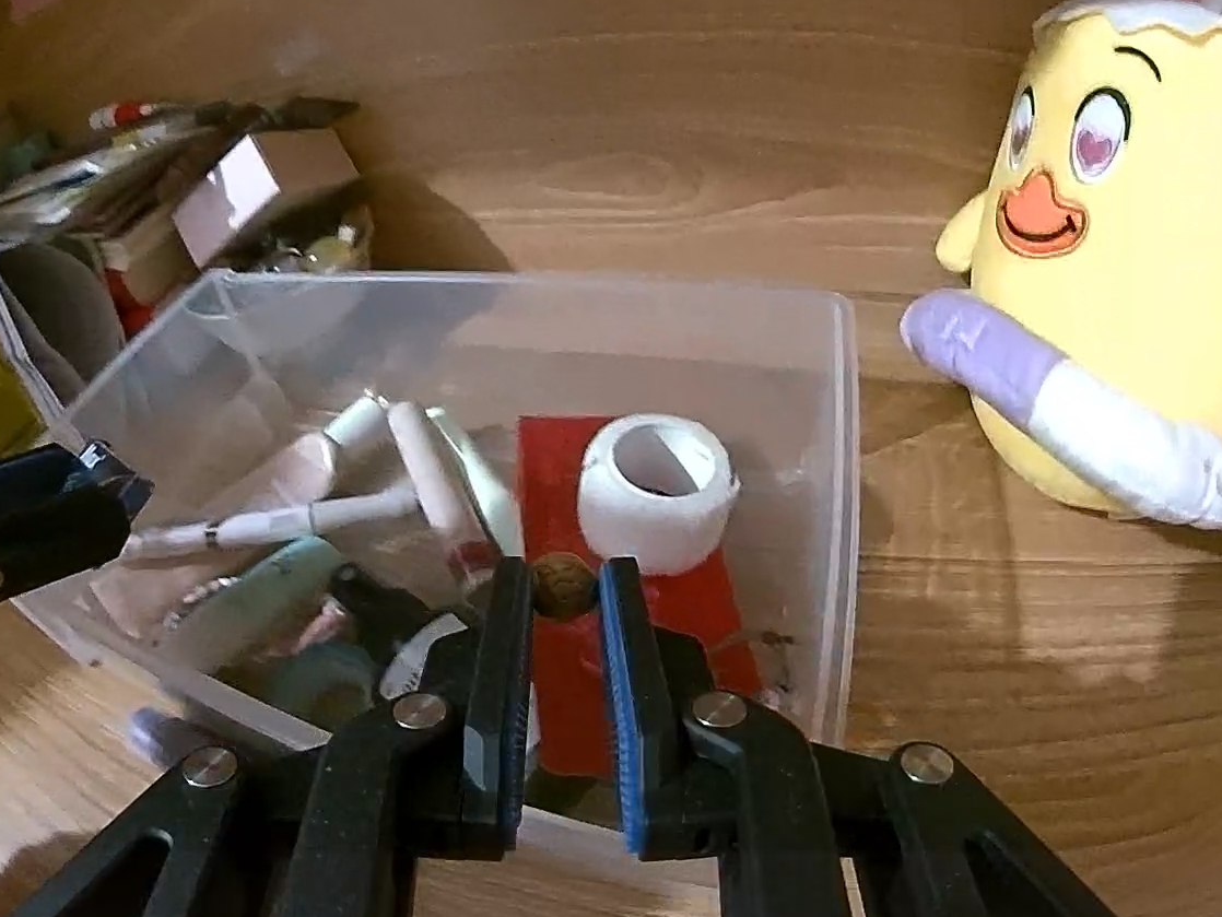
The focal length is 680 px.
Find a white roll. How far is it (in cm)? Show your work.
Pixel: (656, 460)
Opposite edges: (583, 465), (727, 519)
Apparent size = √((727 - 583)² + (519 - 465)²) = 154 px
True size ≈ 3.8 cm
Depth = focal length × true size / apparent size = 680 × 3.8 / 154 = 16.8 cm
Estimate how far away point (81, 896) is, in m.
0.041
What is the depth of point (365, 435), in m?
0.262
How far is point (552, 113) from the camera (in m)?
0.296
